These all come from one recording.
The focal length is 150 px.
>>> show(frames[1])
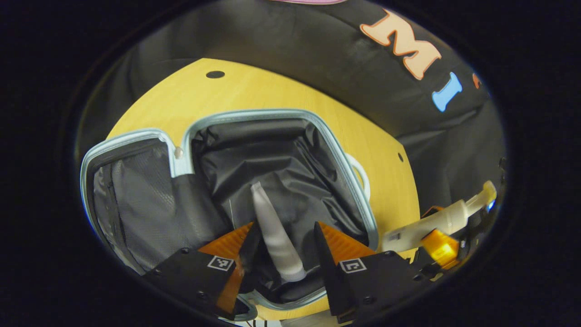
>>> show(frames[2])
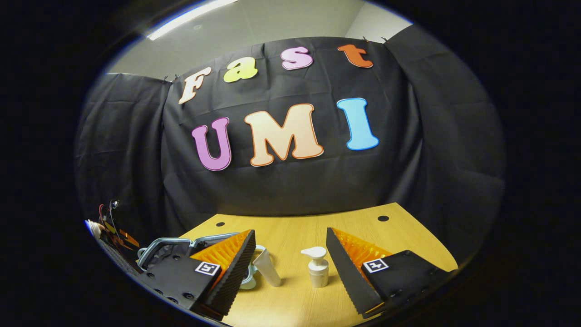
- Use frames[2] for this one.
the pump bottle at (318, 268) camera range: 0.231 metres
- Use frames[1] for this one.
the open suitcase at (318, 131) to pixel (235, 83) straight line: 0.286 metres
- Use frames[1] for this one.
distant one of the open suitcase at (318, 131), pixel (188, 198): the open suitcase at (318, 131)
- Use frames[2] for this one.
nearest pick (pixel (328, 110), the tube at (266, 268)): the tube at (266, 268)
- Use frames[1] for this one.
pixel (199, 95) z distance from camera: 0.254 metres
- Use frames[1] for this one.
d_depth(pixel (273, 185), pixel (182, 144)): 0.099 metres
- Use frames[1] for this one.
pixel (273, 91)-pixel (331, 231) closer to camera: pixel (331, 231)
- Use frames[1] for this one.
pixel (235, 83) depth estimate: 0.320 metres
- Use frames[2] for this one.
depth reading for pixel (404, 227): 0.416 metres
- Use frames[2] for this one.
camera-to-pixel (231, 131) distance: 0.744 metres
